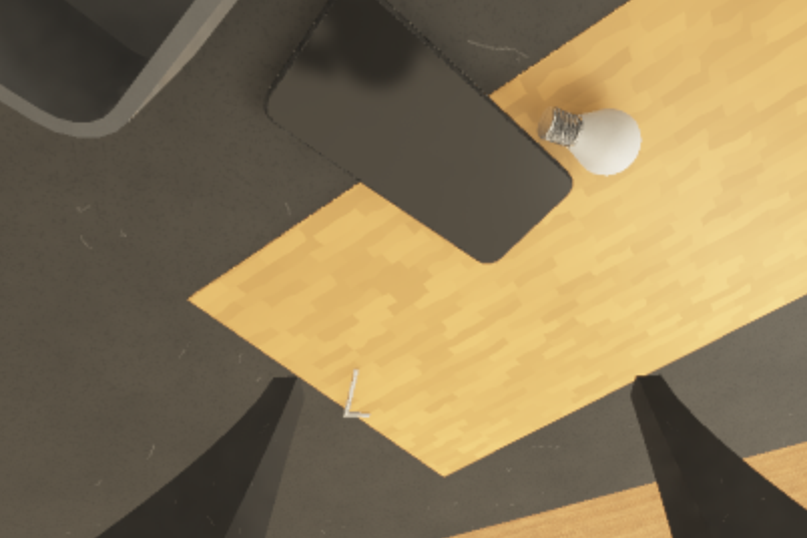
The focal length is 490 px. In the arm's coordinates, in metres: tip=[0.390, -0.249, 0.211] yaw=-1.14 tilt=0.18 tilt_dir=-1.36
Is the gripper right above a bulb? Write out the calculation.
Bulb: at (593, 137)
Going straight down, the gripper lands at: (413, 148)
Error right in the image ≈ 0.088 m
Error up in the image ≈ 0.007 m
Image right, in the arm's axes = (cos(yaw), sin(yaw)) = (cos(-1.14), sin(-1.14)) = (0.418, -0.909)
Image up, in the arm's axes = (-sin(yaw), cos(yaw)) = (0.909, 0.418)
Move = error right · image right + error up · image up = 0.088 · (0.418, -0.909) + 0.007 · (0.909, 0.418) = (0.043, -0.077) m
New position = tip + move = (0.390, -0.249) + (0.043, -0.077) = (0.433, -0.326) m
Length of the move = √(0.043² + (-0.077)²) = 0.088 m
Lined up (within 0.02 m)? 0.088 ≥ 0.02, so no
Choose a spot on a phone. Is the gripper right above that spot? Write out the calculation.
Phone: at (414, 127)
Going straight down, the gripper lands at: (413, 148)
Error right in the image ≈ 0.001 m
Error up in the image ≈ 0.010 m
Image right, in the arm's axes = (cos(yaw), sin(yaw)) = (cos(-1.14), sin(-1.14)) = (0.418, -0.909)
Image up, in the arm's axes = (-sin(yaw), cos(yaw)) = (0.909, 0.418)
Move = error right · image right + error up · image up = 0.001 · (0.418, -0.909) + 0.010 · (0.909, 0.418) = (0.010, 0.003) m
New position = tip + move = (0.390, -0.249) + (0.010, 0.003) = (0.400, -0.246) m
Length of the move = √(0.010² + 0.003²) = 0.010 m
Lined up (within 0.02 m)? 0.010 < 0.02, so yes
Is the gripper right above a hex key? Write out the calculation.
Hex key: at (350, 398)
Going straight down, the gripper lands at: (413, 148)
Error right in the image ≈ -0.060 m
Error up in the image ≈ -0.193 m
Image right, in the arm's axes = (cos(yaw), sin(yaw)) = (cos(-1.14), sin(-1.14)) = (0.418, -0.909)
Image up, in the arm's axes = (-sin(yaw), cos(yaw)) = (0.909, 0.418)
Move = error right · image right + error up · image up = -0.060 · (0.418, -0.909) + (-0.193) · (0.909, 0.418) = (-0.201, -0.026) m
New position = tip + move = (0.390, -0.249) + (-0.201, -0.026) = (0.189, -0.275) m
Length of the move = √((-0.201)² + (-0.026)²) = 0.203 m
Lined up (within 0.02 m)? 0.203 ≥ 0.02, so no
